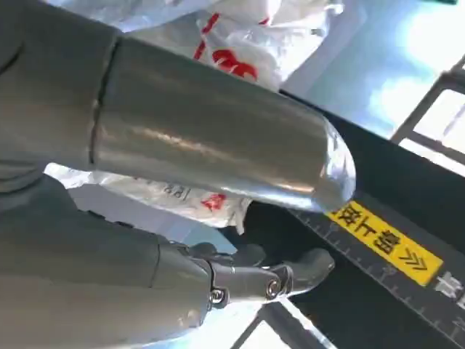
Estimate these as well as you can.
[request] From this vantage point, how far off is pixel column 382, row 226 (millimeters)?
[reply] About 222mm.
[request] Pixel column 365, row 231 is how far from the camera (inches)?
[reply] About 9in.
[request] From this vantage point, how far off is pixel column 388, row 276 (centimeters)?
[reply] About 21cm.
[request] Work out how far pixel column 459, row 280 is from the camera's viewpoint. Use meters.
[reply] About 0.19m.
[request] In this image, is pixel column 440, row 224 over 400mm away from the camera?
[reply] No.
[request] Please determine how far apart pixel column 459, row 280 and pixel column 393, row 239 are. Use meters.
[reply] About 0.04m.
